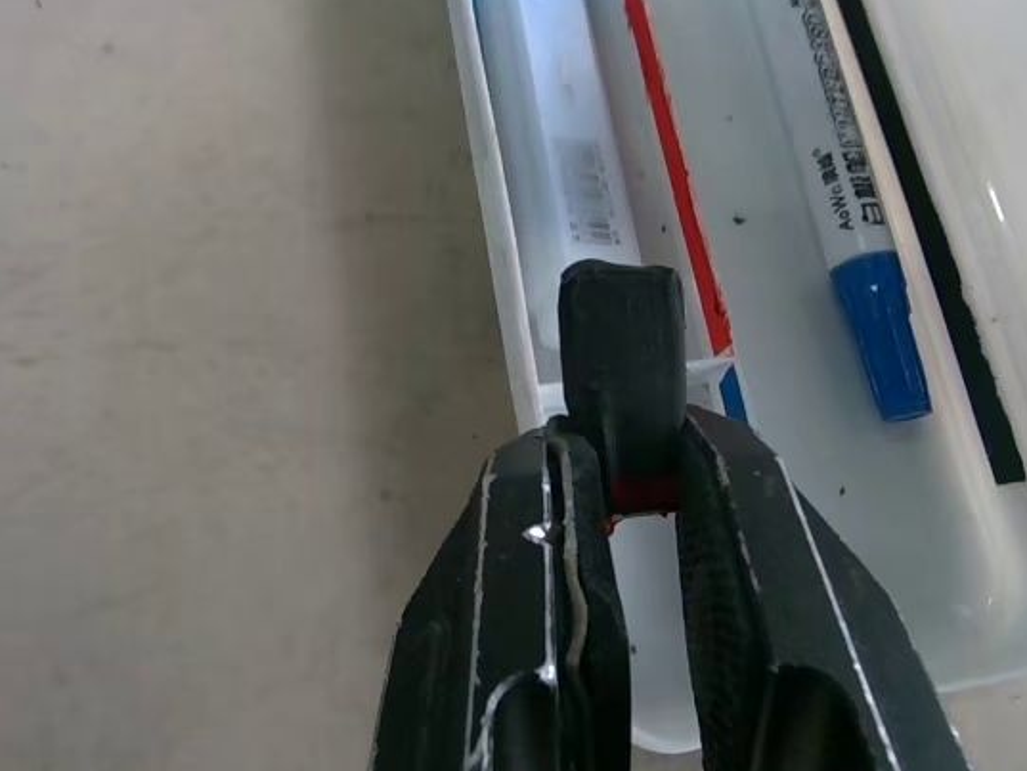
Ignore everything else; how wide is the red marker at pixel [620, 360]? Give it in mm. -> 15
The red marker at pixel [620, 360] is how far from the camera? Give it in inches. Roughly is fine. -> 4
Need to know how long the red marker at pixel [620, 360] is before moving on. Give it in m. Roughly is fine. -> 0.03
